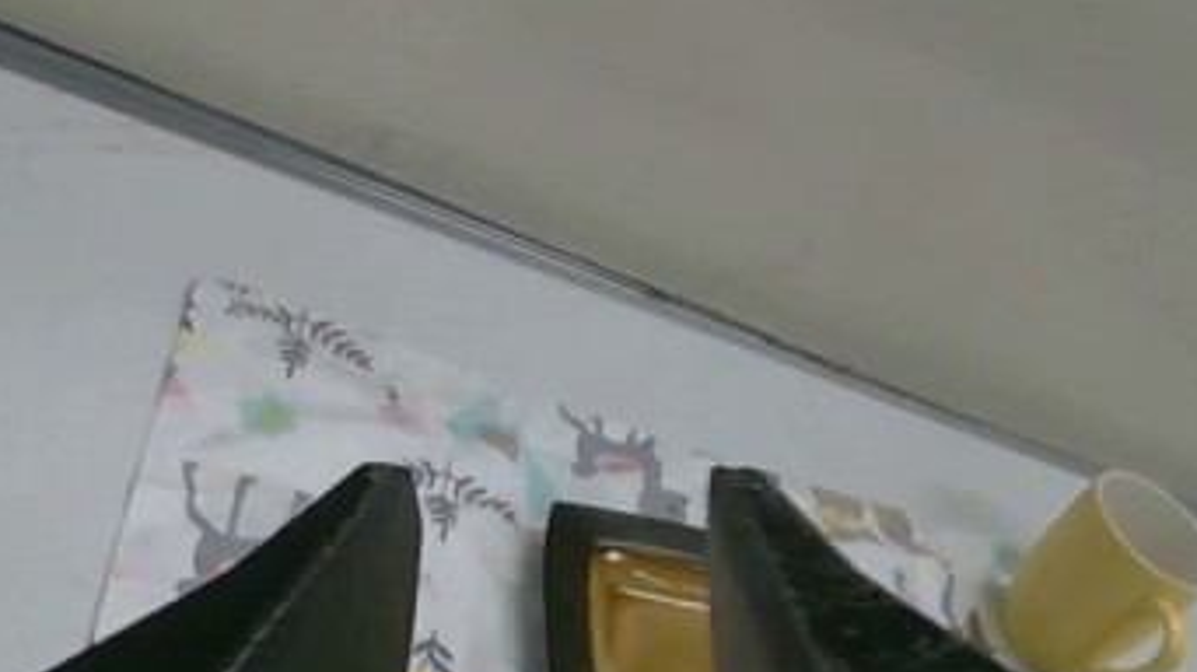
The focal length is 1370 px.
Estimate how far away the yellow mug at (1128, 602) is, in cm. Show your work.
Real size ~ 9.1 cm
Edges: (1040, 539), (1188, 645)
Size in the image = sqrt((1188 - 1040)**2 + (645 - 539)**2) = 182 px
Distance = focal length * real size / size in the image = 1370 * 9.1 / 182 = 68.5 cm
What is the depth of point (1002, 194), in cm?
83.4
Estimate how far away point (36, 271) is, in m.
0.61
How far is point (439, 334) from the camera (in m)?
0.71
